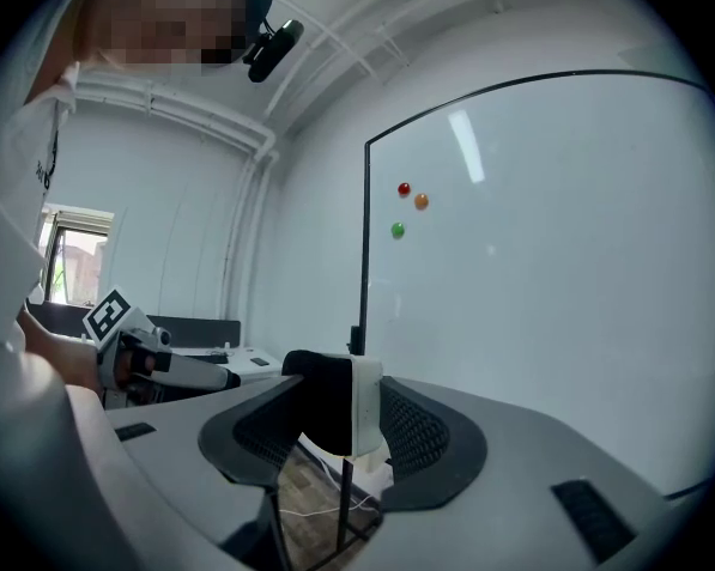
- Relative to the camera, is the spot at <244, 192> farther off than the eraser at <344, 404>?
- yes
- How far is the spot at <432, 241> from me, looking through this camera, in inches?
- around 13.4in
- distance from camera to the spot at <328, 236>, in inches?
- around 46.4in
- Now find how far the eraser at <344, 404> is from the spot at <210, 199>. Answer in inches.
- around 80.9in
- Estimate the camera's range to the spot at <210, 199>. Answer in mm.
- around 1316mm
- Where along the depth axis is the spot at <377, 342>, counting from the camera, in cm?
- around 39.7cm
